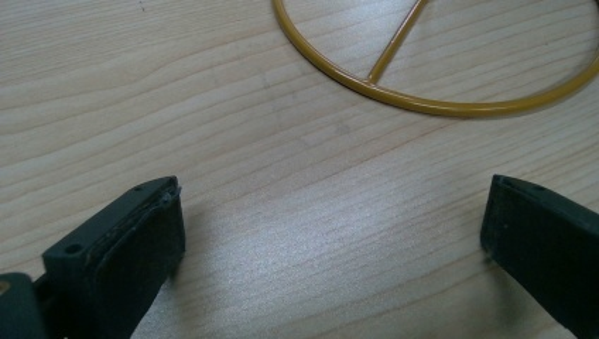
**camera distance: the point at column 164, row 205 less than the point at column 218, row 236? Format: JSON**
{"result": true}

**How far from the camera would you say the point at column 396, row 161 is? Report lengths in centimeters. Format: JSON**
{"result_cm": 14.2}

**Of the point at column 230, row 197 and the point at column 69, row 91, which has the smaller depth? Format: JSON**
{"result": "point at column 230, row 197"}

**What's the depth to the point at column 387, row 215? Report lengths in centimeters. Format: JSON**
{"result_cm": 13.2}

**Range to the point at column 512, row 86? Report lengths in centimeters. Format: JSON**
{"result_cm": 15.7}

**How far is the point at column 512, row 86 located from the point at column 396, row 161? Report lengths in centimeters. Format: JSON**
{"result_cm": 7.8}

